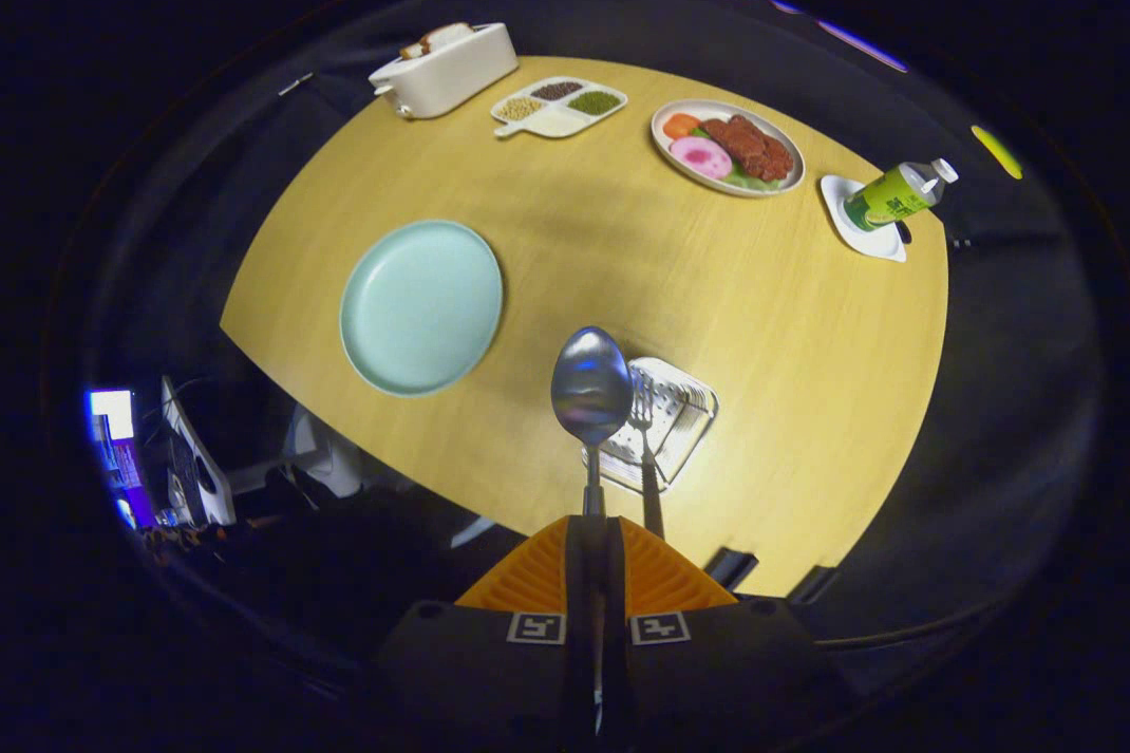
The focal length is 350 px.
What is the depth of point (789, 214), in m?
0.321
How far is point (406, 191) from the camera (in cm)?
33.3
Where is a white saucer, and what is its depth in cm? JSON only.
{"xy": [836, 191], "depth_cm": 30.6}
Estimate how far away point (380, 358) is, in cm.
33.1
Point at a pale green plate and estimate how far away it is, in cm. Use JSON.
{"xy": [424, 286], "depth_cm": 32.9}
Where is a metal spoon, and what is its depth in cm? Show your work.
Location: (592, 384)
Endpoints: (565, 429), (629, 411)
Span in the image = sqrt((629 - 565)^2 + (429 - 411)^2) = 66 px
Actual span: about 3.1 cm
Depth = focal length * actual span / span in the image = 350 * 3.1 / 66 = 16.4 cm
